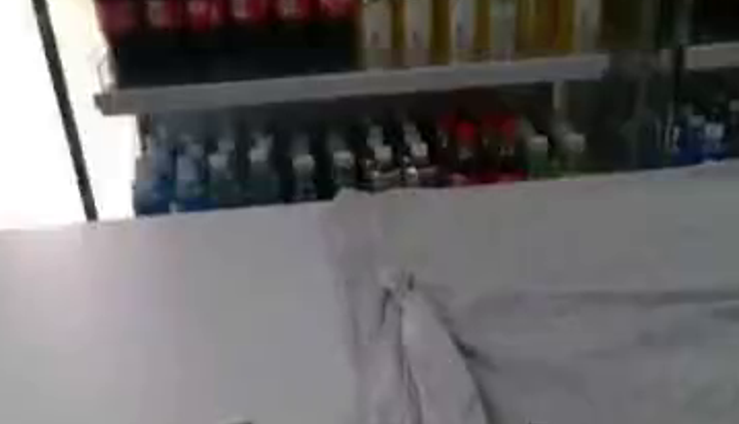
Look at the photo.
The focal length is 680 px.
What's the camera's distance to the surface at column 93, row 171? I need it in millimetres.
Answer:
Approximately 1930 millimetres
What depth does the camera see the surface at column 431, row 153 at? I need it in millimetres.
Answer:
Approximately 1296 millimetres
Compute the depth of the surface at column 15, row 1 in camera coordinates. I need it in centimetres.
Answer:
Approximately 172.9 centimetres
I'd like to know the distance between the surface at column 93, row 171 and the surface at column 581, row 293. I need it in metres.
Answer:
Approximately 1.826 metres
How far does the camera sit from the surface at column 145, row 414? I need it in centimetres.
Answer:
Approximately 27.2 centimetres
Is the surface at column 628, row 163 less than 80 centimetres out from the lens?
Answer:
No
